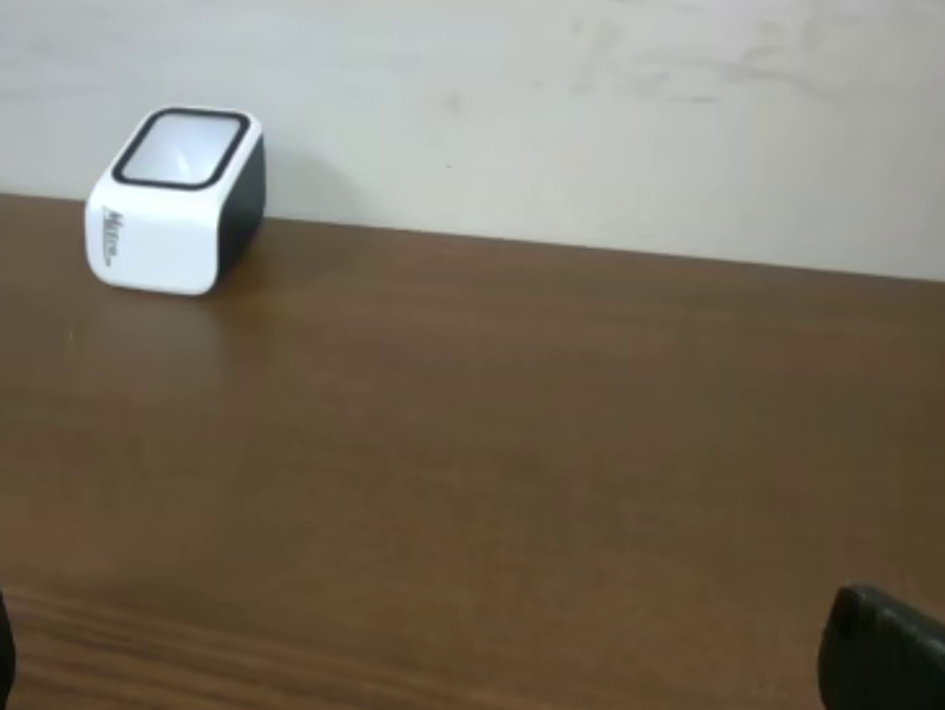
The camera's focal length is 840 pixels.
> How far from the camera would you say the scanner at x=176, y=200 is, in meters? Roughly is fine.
About 0.52 meters.
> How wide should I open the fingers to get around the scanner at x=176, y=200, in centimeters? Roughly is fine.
I'd estimate 12 centimeters.
